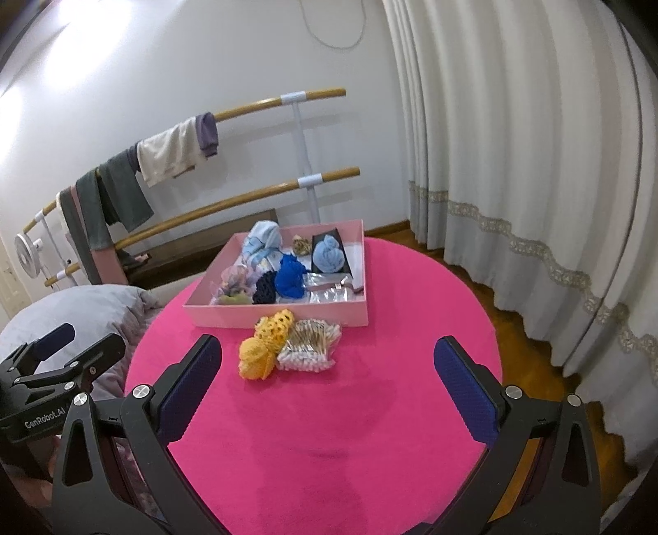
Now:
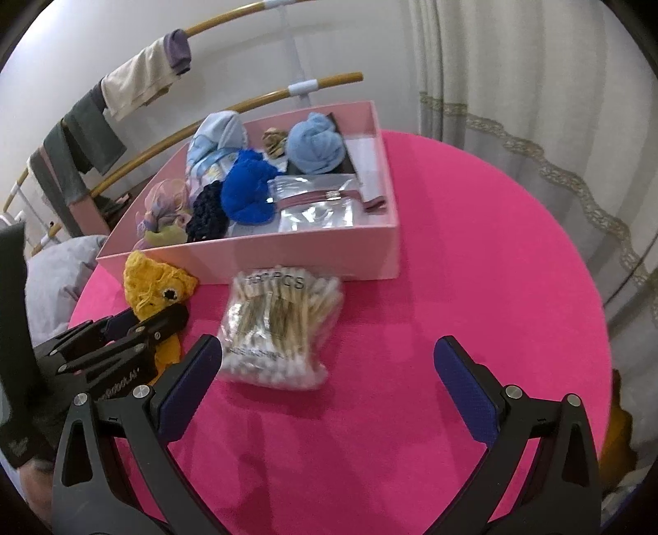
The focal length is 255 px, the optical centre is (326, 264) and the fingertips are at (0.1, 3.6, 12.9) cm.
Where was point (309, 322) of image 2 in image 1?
[326, 343]
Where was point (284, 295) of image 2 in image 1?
[315, 330]
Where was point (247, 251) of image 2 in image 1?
[294, 311]
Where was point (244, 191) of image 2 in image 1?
[289, 279]
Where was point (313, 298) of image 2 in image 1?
[327, 333]
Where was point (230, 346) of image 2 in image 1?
[291, 349]
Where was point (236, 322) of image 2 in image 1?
[293, 341]
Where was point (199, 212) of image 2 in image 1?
[262, 289]
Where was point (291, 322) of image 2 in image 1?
[319, 342]
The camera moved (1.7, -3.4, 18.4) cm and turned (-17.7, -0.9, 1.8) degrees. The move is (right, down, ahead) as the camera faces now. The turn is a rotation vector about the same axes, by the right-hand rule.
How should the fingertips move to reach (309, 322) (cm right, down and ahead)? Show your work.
In image 1: (326, 343)
Lens distortion: small
Corrected for the turn = (326, 343) rotated by (17.7, 0.9, -1.8) degrees = (331, 262)
Disparity in y = 262 - 322 = -60 px
Pixels from centre = 262 - 264 = -2 px
Depth = (focal length * move down - pixels from centre * move ahead) / disparity = (255 * (-3.4) - (-2) * 18.4) / (-60) = (-867 - (-36.8)) / (-60) = -830.2 / (-60) = 13.8 cm
Right of the camera = (x - centre x) * depth / focal length = (309 - 326) * 13.8 / 255 = -0.9 cm
Down from the camera = (y - centre y) * depth / focal length = (322 - 264) * 13.8 / 255 = 3.1 cm
Offset = (right, down, depth) - fingertips = (-0.9, 3.1, 13.8) - (0.1, 3.6, 12.9) = (-1.0, -0.5, 0.9) cm
Would closing now pinch that exact spot? maybe
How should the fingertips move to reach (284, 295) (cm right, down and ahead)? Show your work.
In image 1: (315, 330)
Lens distortion: small
Corrected for the turn = (315, 330) rotated by (17.7, 0.9, -1.8) degrees = (320, 250)
Disparity in y = 250 - 295 = -45 px
Pixels from centre = 250 - 264 = -14 px
Depth = (focal length * move down - pixels from centre * move ahead) / disparity = (255 * (-3.4) - (-14) * 18.4) / (-45) = (-867 - (-257.6)) / (-45) = -609.4 / (-45) = 13.5 cm
Right of the camera = (x - centre x) * depth / focal length = (284 - 326) * 13.5 / 255 = -2.2 cm
Down from the camera = (y - centre y) * depth / focal length = (295 - 264) * 13.5 / 255 = 1.6 cm
Offset = (right, down, depth) - fingertips = (-2.2, 1.6, 13.5) - (0.1, 3.6, 12.9) = (-2.3, -2.0, 0.6) cm
Would closing now pinch that exact spot? maybe
